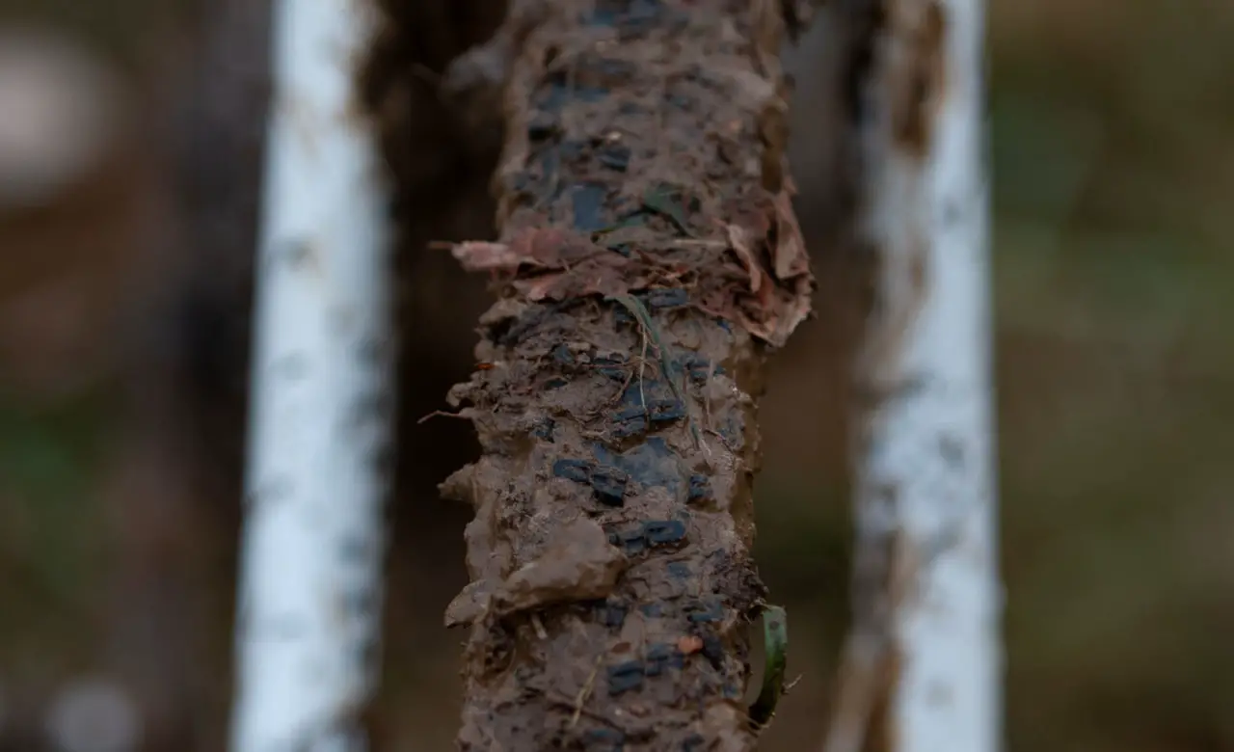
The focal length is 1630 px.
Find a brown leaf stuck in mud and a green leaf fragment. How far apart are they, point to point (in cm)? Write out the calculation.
Brown leaf stuck in mud: at (547, 577), depth ≈ 30.1 cm
Green leaf fragment: at (772, 664), depth ≈ 31.2 cm
Difference in the image plane ≈ 4.6 cm
Depth difference = 31.2 - 30.1 = 1.1 cm
Distance = √(difference in the image plane² + depth difference²) = √(4.6² + 1.1²) = 4.7 cm
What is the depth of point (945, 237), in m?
0.434
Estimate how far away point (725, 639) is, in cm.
30.8
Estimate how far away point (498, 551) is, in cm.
31.7
